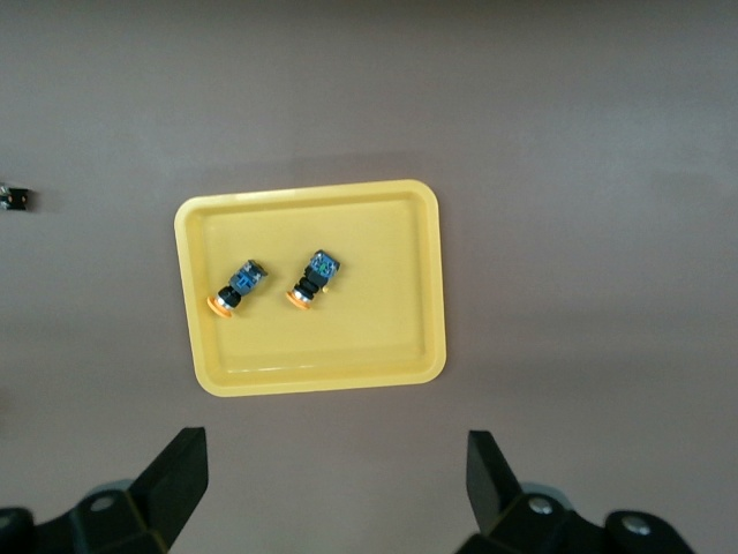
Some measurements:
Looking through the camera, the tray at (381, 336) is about 0.611m away.
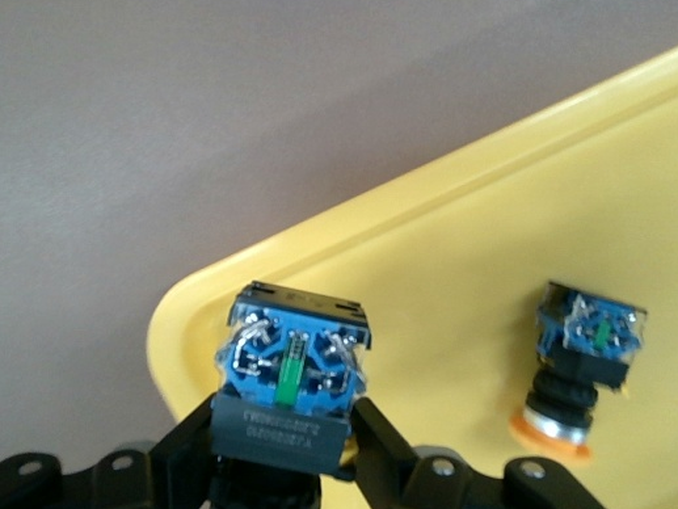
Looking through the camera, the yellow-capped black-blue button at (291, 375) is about 0.126m away.
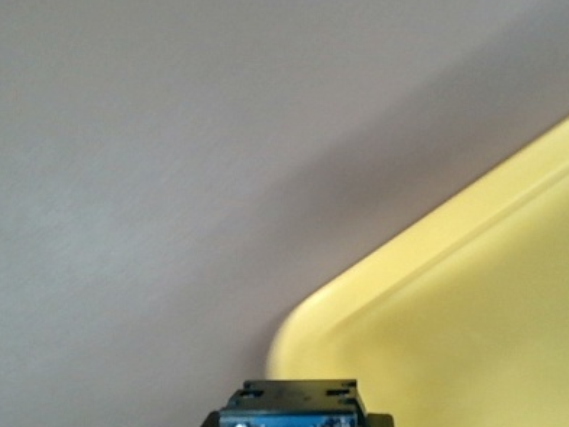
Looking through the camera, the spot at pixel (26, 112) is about 0.236m away.
